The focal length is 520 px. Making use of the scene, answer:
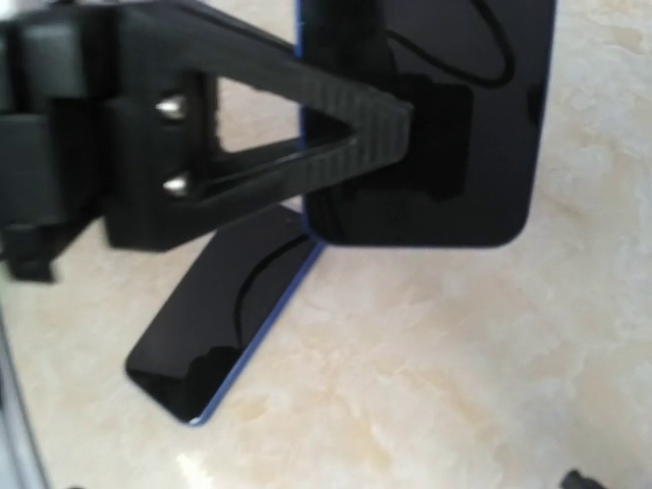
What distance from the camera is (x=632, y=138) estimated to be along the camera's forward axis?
303 mm

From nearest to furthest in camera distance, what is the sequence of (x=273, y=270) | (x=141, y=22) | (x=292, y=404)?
(x=141, y=22)
(x=292, y=404)
(x=273, y=270)

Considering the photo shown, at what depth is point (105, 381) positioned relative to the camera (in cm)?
31.7

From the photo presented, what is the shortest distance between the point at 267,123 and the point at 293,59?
10.54 inches

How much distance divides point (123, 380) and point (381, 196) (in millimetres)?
239

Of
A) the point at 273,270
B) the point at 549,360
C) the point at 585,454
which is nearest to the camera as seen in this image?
the point at 585,454

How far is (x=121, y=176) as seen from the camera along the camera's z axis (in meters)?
0.130

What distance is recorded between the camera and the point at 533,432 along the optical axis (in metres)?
0.240

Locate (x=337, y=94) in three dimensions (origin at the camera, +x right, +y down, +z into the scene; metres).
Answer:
(0.004, -0.039, 0.131)

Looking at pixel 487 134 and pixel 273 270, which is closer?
pixel 487 134

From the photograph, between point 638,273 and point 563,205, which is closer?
point 638,273

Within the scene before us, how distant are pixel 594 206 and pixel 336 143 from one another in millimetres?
216

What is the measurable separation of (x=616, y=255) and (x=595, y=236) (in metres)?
0.016

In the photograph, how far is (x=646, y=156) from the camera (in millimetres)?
294

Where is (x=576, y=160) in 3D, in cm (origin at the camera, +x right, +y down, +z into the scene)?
(16.1, -5.3, 30.6)

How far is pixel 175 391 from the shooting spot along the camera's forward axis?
0.292 metres

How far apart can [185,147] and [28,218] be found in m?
0.043

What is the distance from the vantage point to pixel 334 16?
0.129 metres

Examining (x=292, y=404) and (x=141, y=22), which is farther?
(x=292, y=404)

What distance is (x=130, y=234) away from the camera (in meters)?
0.139

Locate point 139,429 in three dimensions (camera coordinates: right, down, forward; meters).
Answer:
(-0.110, 0.112, 0.295)

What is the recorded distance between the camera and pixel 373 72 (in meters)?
0.136

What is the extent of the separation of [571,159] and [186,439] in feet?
0.949
